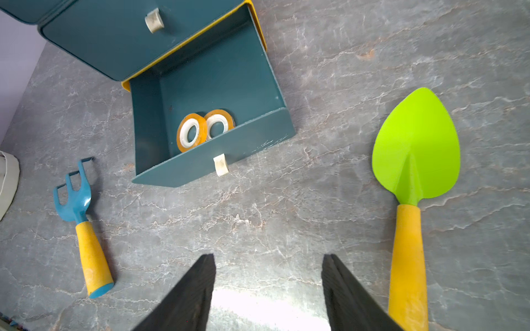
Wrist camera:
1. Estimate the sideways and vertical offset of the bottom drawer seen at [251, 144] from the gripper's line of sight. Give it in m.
Translate 0.018 m to the left and 0.009 m up.
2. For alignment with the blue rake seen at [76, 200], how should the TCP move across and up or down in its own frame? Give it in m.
The alignment correction needed for the blue rake seen at [76, 200] in gripper coordinates is 0.293 m to the left and 0.090 m down.
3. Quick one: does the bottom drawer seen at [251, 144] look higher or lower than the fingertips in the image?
In the image, the bottom drawer seen at [251, 144] appears higher than the fingertips.
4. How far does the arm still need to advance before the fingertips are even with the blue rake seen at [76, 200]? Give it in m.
The blue rake seen at [76, 200] is 0.165 m ahead.
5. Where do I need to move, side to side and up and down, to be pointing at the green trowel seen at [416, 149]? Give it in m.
Jog 0.148 m to the right and 0.015 m up.
